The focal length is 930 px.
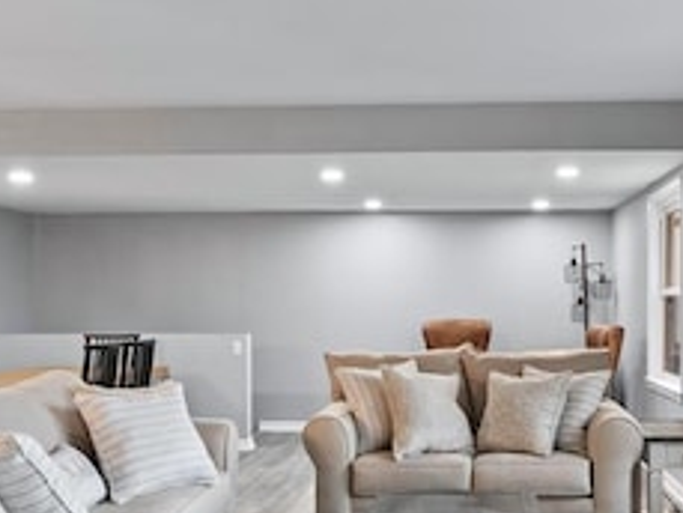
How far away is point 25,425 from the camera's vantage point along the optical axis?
3.71 m

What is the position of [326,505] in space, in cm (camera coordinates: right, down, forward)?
(-5, 120, 447)

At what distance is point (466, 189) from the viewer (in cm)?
733

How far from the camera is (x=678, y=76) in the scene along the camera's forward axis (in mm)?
4565

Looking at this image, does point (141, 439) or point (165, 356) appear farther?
point (165, 356)

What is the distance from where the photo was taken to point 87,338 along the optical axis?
25.4 ft

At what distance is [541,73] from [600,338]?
348 cm

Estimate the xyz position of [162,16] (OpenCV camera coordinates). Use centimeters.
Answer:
(-68, -94, 388)

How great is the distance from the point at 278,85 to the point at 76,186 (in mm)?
2928

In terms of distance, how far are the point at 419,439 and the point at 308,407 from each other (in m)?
4.68

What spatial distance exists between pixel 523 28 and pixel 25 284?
7115 mm

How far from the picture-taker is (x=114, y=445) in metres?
3.84

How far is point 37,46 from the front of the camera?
4389 mm

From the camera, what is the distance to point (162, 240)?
9.59m

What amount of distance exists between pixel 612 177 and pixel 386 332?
3384 mm

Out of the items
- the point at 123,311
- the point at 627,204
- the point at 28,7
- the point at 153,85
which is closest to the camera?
the point at 28,7

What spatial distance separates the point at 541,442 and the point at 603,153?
5.94 feet

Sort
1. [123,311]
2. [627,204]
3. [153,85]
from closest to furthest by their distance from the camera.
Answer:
[153,85], [627,204], [123,311]

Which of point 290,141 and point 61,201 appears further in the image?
point 61,201

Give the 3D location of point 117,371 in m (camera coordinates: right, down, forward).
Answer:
(-1.55, 0.83, 6.94)

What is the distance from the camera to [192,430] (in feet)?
13.7

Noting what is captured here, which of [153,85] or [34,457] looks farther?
[153,85]

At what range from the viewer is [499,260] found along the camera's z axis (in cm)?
903
